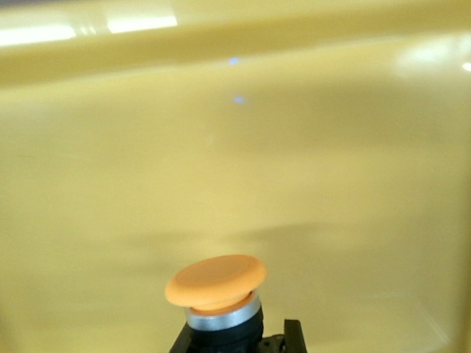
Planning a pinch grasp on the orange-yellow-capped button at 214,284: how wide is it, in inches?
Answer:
1.6 inches
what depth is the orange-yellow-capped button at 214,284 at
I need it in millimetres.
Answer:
139 millimetres
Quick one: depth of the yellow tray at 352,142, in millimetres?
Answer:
178 millimetres
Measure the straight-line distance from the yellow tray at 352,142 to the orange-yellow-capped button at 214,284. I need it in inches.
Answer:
3.9 inches
